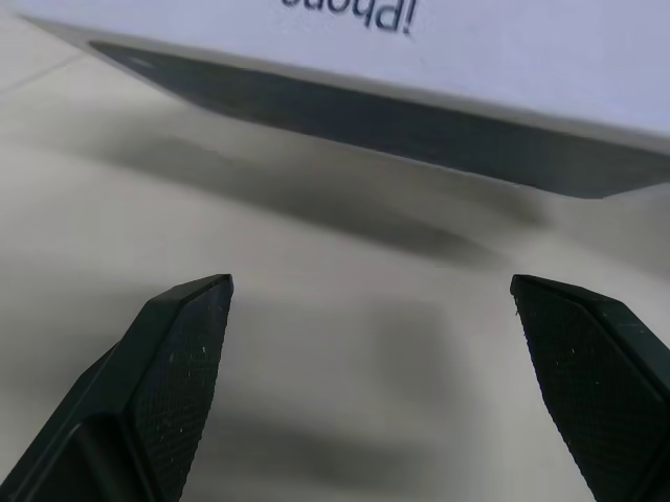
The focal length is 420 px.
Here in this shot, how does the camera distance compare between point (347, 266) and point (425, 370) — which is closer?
point (425, 370)

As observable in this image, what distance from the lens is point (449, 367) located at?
0.121m

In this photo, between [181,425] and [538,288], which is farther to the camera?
[538,288]

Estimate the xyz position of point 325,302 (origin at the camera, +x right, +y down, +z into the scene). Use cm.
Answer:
(-0.3, 1.7, 13.7)

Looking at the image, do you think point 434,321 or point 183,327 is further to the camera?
point 434,321

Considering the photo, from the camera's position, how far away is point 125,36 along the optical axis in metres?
0.091

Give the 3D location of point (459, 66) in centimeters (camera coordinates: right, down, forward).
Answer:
(2.2, -3.3, 7.2)

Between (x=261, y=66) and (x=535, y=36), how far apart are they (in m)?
0.053

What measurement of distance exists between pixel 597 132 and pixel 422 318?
0.079m

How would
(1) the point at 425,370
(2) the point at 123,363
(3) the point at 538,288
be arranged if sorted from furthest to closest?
(1) the point at 425,370, (3) the point at 538,288, (2) the point at 123,363

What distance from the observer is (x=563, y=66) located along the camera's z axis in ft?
0.224

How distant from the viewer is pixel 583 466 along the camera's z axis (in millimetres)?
72

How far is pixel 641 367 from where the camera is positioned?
61mm

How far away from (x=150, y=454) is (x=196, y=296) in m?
0.031

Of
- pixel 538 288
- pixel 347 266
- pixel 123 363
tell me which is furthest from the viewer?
pixel 347 266

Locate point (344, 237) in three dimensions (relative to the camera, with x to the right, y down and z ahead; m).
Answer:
(0.004, -0.006, 0.161)

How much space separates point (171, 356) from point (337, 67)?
6.1cm

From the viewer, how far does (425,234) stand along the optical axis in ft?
0.540

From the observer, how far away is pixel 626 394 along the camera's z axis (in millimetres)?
62

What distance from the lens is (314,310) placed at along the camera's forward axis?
134mm

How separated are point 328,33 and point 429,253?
9.8 centimetres

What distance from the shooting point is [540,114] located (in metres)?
0.072

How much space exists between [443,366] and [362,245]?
0.185 feet
